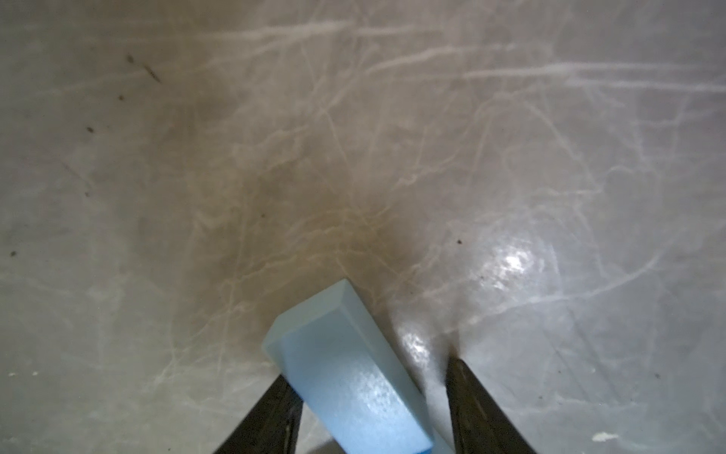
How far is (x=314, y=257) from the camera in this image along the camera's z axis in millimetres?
82

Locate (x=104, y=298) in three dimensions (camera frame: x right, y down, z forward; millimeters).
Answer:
(-92, 23, 88)

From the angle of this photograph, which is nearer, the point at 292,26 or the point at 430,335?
the point at 292,26

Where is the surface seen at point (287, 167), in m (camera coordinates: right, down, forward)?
(-0.024, -0.017, 0.074)

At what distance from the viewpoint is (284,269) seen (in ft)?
0.275

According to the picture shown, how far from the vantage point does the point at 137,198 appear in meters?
0.078

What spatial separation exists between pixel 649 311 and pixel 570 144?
0.208 ft

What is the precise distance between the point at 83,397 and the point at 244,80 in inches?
5.20

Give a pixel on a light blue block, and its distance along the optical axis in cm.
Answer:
(346,373), 7.4 cm

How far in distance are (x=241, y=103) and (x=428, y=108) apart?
51mm

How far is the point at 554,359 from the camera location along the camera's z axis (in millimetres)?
92

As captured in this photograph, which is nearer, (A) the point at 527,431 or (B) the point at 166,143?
(B) the point at 166,143

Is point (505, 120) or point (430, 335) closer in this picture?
point (505, 120)

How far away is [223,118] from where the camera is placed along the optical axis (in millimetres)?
71

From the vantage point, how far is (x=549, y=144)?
7.1cm

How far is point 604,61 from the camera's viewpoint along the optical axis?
0.065 metres

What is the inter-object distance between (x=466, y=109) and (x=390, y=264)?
47 millimetres

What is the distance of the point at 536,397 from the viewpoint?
0.097m
